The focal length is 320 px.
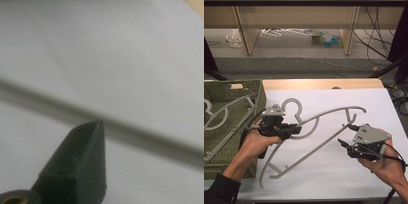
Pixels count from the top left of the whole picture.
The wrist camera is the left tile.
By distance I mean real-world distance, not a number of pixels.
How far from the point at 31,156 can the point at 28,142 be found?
1.4 centimetres

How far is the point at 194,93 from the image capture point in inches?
14.33

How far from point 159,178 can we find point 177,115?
0.281 ft

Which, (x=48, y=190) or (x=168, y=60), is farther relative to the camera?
(x=168, y=60)

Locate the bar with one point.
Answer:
(62,113)

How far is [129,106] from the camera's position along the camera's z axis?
325 mm

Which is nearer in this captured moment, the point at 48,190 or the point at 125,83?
the point at 48,190

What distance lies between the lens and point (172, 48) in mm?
412

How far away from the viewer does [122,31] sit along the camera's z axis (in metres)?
0.408

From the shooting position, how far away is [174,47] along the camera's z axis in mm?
414

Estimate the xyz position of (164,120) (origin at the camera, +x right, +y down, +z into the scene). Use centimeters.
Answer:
(6.5, 2.0, 32.3)

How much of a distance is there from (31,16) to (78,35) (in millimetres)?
56

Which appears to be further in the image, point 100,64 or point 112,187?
point 100,64

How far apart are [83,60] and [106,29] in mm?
69

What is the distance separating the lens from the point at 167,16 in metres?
0.461

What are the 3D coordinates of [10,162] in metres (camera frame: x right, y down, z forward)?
(-0.069, 0.048, 0.255)

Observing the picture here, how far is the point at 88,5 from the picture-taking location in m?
0.426

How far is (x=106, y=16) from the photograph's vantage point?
1.376 ft
